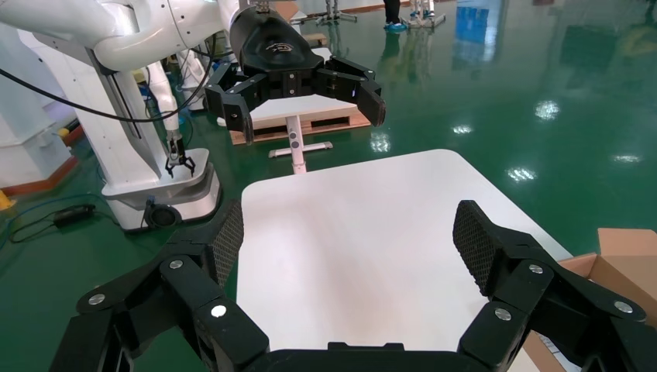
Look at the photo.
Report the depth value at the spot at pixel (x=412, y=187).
That's 0.785 m.
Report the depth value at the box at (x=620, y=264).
That's 0.494 m.
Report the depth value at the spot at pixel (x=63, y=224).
That's 1.696 m.
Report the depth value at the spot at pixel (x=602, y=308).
That's 0.084 m.
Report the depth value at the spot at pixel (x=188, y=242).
That's 0.111 m.
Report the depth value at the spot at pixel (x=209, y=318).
That's 0.078 m.
